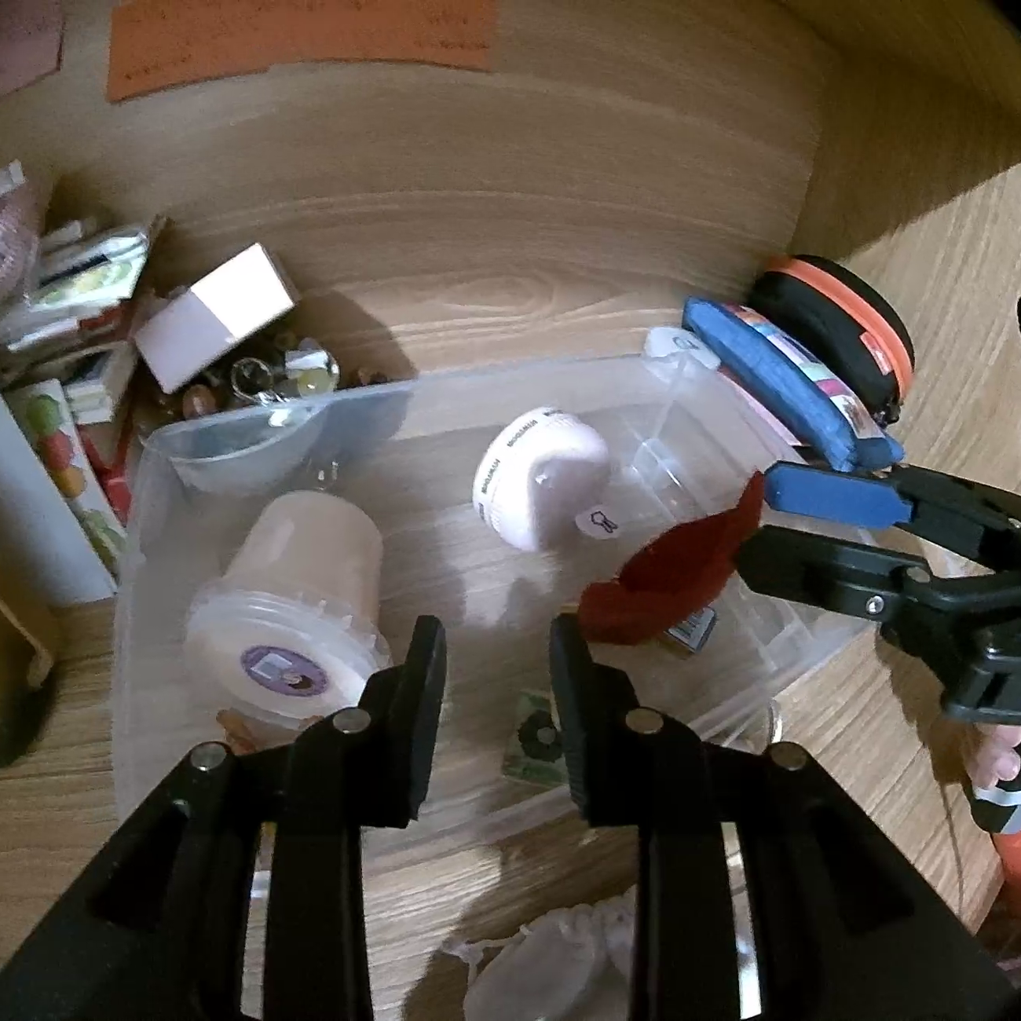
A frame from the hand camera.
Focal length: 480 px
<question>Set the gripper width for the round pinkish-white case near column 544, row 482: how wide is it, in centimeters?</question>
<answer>5.9 cm</answer>
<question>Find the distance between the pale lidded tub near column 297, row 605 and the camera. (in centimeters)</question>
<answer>11.9 cm</answer>
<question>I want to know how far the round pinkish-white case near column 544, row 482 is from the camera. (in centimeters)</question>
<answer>18.8 cm</answer>
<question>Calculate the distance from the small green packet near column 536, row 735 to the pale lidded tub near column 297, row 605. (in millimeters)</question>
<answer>94 mm</answer>
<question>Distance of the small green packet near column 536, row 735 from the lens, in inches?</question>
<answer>6.2 in</answer>
